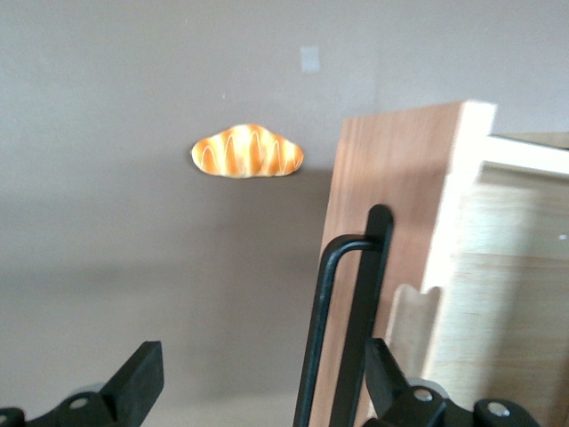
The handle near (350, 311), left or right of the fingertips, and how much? 53mm right
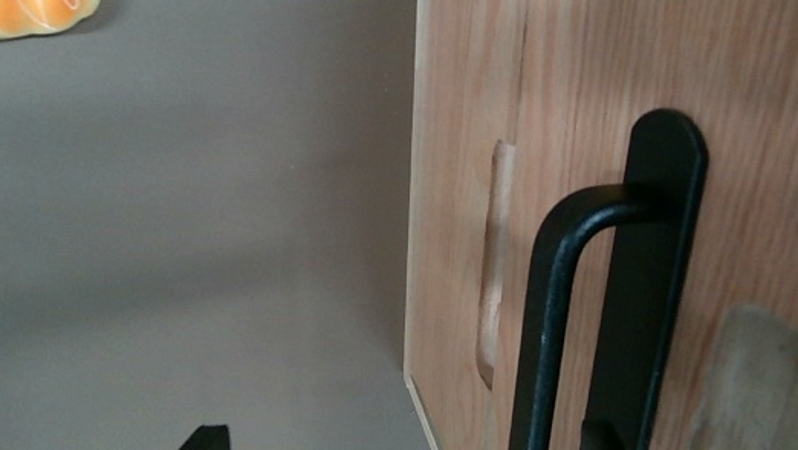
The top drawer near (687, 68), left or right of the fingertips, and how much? 72mm right
